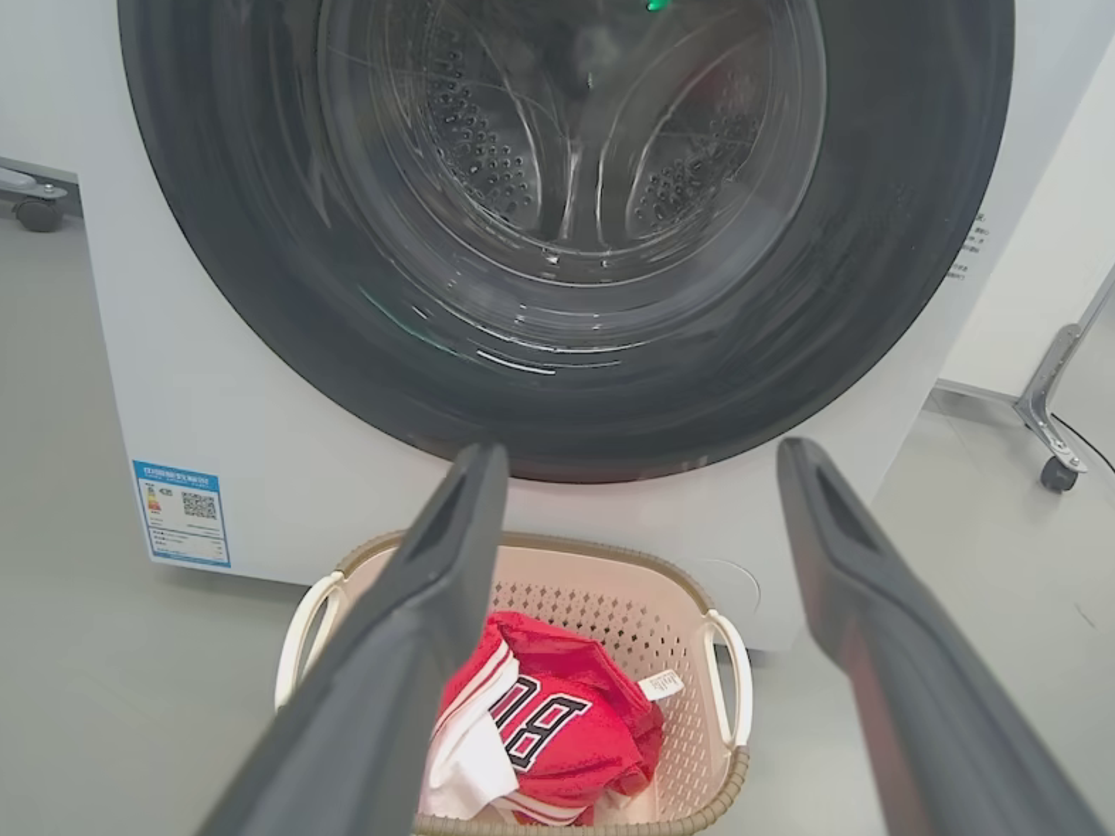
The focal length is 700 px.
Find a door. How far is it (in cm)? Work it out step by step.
Position in the image: (898, 199)
Opposite edges: (150, 162), (993, 162)
Apparent span = 993 - 150 = 843 px
Real span: about 44.0 cm
Depth = focal length * real span / apparent span = 700 * 44.0 / 843 = 36.5 cm
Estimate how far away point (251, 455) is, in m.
0.52
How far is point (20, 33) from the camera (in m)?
0.89
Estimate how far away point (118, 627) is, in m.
0.53
